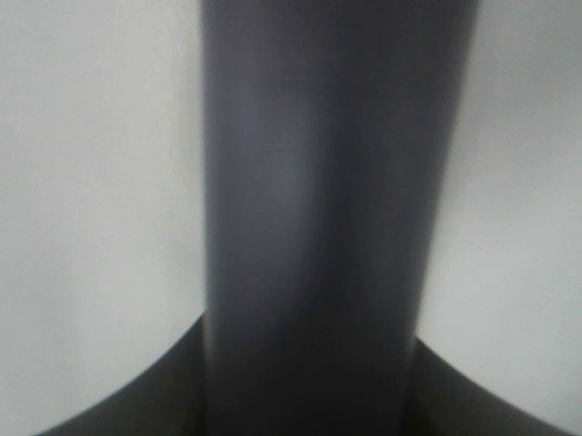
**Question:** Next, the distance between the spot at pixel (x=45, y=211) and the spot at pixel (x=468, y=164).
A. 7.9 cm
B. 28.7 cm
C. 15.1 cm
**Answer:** C.

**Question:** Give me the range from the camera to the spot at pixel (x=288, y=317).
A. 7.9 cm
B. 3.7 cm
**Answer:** A.

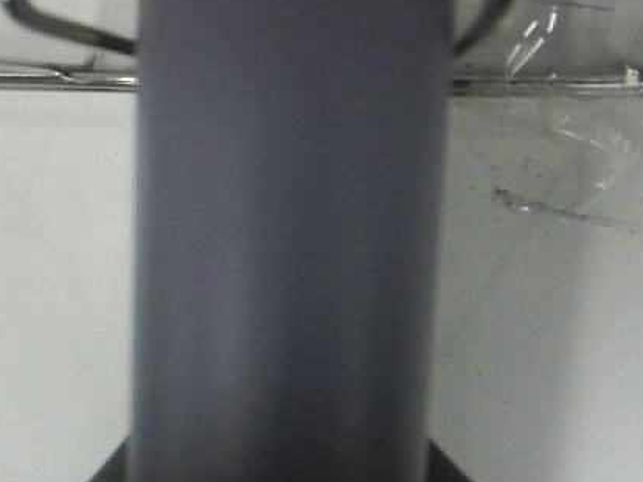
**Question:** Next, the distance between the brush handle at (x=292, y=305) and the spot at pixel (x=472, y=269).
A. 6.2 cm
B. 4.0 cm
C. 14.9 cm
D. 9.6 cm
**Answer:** D.

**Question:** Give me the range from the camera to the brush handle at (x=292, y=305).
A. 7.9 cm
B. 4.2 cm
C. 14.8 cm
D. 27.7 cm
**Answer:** A.

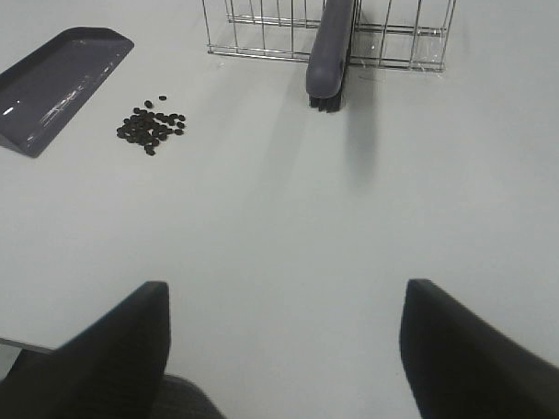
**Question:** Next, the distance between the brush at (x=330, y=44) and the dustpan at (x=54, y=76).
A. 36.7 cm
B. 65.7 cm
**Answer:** A.

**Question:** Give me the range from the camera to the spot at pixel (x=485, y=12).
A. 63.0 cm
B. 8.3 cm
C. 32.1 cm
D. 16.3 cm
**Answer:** A.

